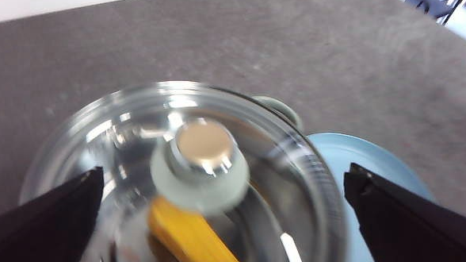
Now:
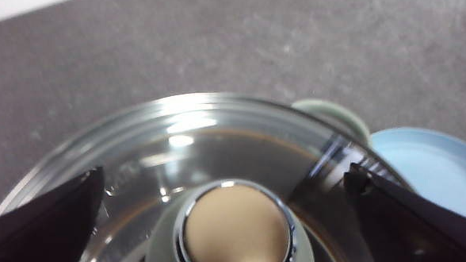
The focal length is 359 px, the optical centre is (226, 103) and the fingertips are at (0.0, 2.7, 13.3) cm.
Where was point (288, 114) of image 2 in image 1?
[249, 104]
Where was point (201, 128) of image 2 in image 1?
[186, 107]
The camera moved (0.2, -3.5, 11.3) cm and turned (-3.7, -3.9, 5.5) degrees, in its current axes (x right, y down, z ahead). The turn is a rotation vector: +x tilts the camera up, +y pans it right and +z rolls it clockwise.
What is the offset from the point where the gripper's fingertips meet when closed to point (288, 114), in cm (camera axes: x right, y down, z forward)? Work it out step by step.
In image 1: (249, 104)
Lens distortion: small
Corrected for the turn = (249, 104) rotated by (3.7, 3.9, -5.5) degrees = (273, 77)
Disparity in y = 77 - 114 = -37 px
Pixels from centre = 77 - 103 = -26 px
Depth = (focal length * move down - pixels from centre * move ahead) / disparity = (359 * (-3.5) - (-26) * 11.3) / (-37) = (-1256.5 - (-293.8)) / (-37) = -962.7 / (-37) = 26.0 cm
Right of the camera = (x - centre x) * depth / focal length = (288 - 226) * 26.0 / 359 = 4.5 cm
Down from the camera = (y - centre y) * depth / focal length = (114 - 103) * 26.0 / 359 = 0.8 cm
From the fingertips = (right, down, depth) - fingertips = (4.5, 0.8, 26.0) - (0.0, 2.7, 13.3) = (4.5, -1.9, 12.7) cm
Would closing now pinch that exact spot? no
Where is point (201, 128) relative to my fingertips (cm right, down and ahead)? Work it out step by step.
In image 1: (186, 107)
Lens distortion: small
Corrected for the turn = (186, 107) rotated by (3.7, 3.9, -5.5) degrees = (210, 86)
Disparity in y = 86 - 128 = -42 px
Pixels from centre = 86 - 103 = -17 px
Depth = (focal length * move down - pixels from centre * move ahead) / disparity = (359 * (-3.5) - (-17) * 11.3) / (-42) = (-1256.5 - (-192.1)) / (-42) = -1064.4 / (-42) = 25.3 cm
Right of the camera = (x - centre x) * depth / focal length = (201 - 226) * 25.3 / 359 = -1.8 cm
Down from the camera = (y - centre y) * depth / focal length = (128 - 103) * 25.3 / 359 = 1.8 cm
From the fingertips = (right, down, depth) - fingertips = (-1.8, 1.8, 25.3) - (0.0, 2.7, 13.3) = (-1.8, -0.9, 12.0) cm
Would closing now pinch that exact spot? no
